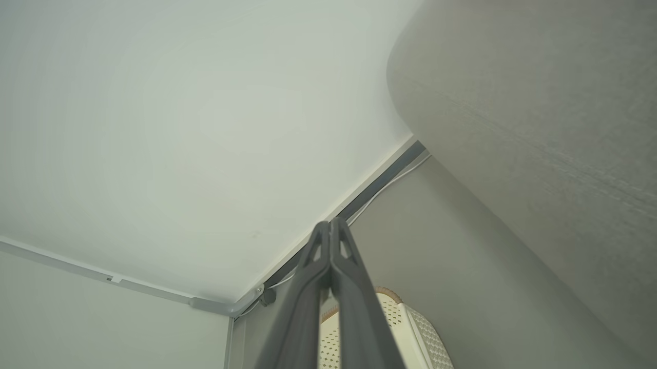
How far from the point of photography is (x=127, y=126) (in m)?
0.549

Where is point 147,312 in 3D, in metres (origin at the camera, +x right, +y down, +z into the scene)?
(-0.555, 0.402, 0.772)

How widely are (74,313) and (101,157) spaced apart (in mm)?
446

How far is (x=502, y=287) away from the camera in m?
0.412

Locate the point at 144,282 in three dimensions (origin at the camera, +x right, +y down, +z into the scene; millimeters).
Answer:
(-600, 328, 824)

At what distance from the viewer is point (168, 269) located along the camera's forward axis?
821 mm

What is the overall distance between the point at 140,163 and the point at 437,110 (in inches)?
25.86

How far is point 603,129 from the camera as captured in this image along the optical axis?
0.126m

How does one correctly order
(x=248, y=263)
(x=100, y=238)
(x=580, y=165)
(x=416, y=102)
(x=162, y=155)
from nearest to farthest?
(x=580, y=165)
(x=416, y=102)
(x=162, y=155)
(x=100, y=238)
(x=248, y=263)

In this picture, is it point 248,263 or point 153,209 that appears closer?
point 153,209

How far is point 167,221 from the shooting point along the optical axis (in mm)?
714

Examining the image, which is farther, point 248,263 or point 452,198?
point 248,263

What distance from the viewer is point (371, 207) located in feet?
2.520

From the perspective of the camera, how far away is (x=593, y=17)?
0.143 m

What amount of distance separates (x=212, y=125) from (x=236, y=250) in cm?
43.4

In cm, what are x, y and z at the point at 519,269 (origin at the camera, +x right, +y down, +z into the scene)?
(31.9, 14.1, 40.6)

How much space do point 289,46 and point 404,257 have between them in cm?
53.0

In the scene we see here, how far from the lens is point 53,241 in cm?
67.5

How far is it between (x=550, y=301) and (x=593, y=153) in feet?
1.148

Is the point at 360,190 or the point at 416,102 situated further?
the point at 360,190

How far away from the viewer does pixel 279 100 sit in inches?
22.79

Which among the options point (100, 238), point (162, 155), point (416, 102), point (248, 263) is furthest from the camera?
point (248, 263)

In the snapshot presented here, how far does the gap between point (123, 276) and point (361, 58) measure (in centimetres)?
95.4
